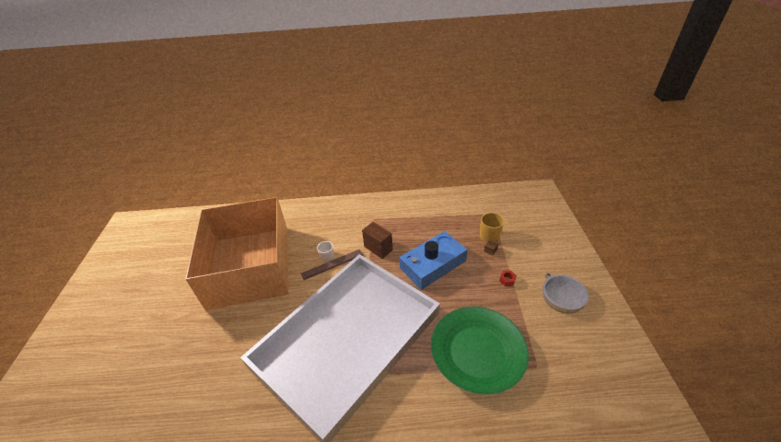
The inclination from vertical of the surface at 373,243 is 1°.
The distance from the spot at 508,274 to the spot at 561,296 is 11.7 centimetres.
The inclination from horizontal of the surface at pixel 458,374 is 26°.
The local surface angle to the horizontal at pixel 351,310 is 0°.
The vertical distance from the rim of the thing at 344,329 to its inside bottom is 2.6 centimetres.
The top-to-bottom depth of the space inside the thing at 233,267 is 10.8 centimetres.
